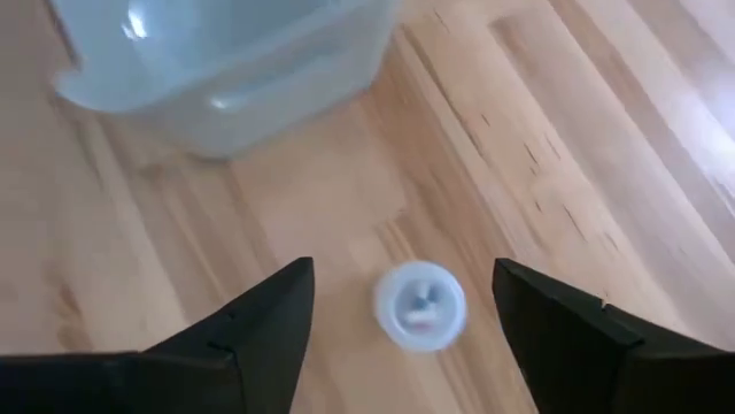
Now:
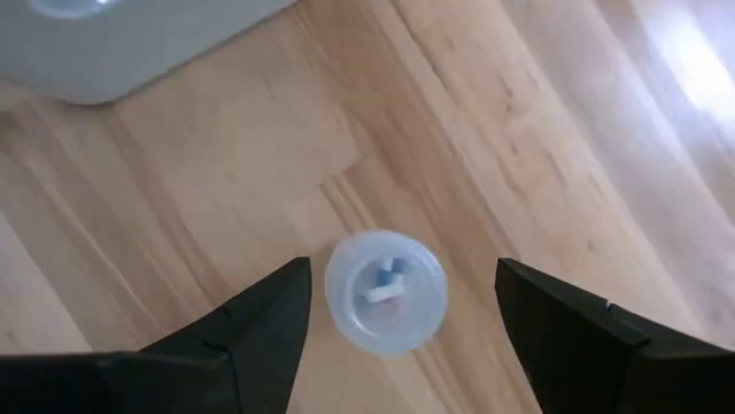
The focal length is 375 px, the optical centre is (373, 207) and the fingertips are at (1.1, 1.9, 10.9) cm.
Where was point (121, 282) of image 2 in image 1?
[218, 290]
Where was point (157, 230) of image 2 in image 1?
[250, 253]
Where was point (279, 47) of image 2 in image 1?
[351, 121]
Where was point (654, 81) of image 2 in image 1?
[664, 151]
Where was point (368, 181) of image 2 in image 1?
[413, 225]
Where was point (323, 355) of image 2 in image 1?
[370, 362]
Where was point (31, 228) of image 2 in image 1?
[163, 244]
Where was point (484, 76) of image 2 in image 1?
[513, 145]
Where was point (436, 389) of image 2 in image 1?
[457, 394]
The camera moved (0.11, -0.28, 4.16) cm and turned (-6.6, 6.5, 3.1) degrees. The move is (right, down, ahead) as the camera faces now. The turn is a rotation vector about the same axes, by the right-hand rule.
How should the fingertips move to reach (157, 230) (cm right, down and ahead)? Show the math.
Match in image 1: (250, 253)
Lens distortion: small
Without the rotation = (250, 253) rotated by (6.6, -6.5, -3.1) degrees = (204, 219)
Disparity in x = 204 − 157 = 47 px
Pixels from centre = 204 − 373 = -169 px
Depth = (focal length × move right − pixels from centre × move ahead) ÷ disparity = (375 × 0.11 − (-169) × 4.16) ÷ 47 = (41.25 − (-703.04)) ÷ 47 = 744.29 ÷ 47 = 15.8 cm
Right of the camera = (x − centre x) × depth ÷ focal length = (157 − 373) × 15.8 ÷ 375 = -9.1 cm
Down from the camera = (y − centre y) × depth ÷ focal length = (230 − 207) × 15.8 ÷ 375 = 1.0 cm
Offset = (right, down, depth) − fingertips = (-9.1, 1.0, 15.8) − (1.1, 1.9, 10.9) = (-10.2, -0.9, 4.9) cm
Between the fingers? no
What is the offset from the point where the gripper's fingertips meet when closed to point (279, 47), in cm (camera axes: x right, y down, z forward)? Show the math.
Match in image 1: (351, 121)
Lens distortion: small
Without the rotation = (351, 121) rotated by (6.6, -6.5, -3.1) degrees = (300, 75)
Disparity in y = 75 − 47 = 28 px
Pixels from centre = 75 − 207 = -132 px
Depth = (focal length × move down − pixels from centre × move ahead) ÷ disparity = (375 × (-0.28) − (-132) × 4.16) ÷ 28 = (-105 − (-549.12)) ÷ 28 = 444.12 ÷ 28 = 15.9 cm
Right of the camera = (x − centre x) × depth ÷ focal length = (279 − 373) × 15.9 ÷ 375 = -4.0 cm
Down from the camera = (y − centre y) × depth ÷ focal length = (47 − 207) × 15.9 ÷ 375 = -6.8 cm
Offset = (right, down, depth) − fingertips = (-4.0, -6.8, 15.9) − (1.1, 1.9, 10.9) = (-5.1, -8.7, 5.0) cm
Between the fingers? no
